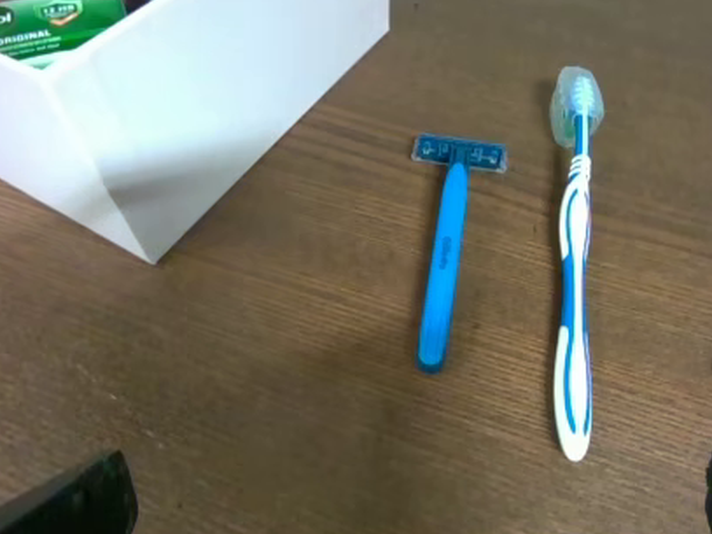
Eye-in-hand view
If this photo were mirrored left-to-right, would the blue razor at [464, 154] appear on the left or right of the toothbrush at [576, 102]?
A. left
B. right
B.
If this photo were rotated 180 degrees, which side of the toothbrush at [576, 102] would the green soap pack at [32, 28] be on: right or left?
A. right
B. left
A.
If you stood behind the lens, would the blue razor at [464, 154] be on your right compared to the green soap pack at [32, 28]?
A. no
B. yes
B.
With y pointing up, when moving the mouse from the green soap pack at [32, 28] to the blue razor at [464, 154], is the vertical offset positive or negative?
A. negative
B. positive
A.
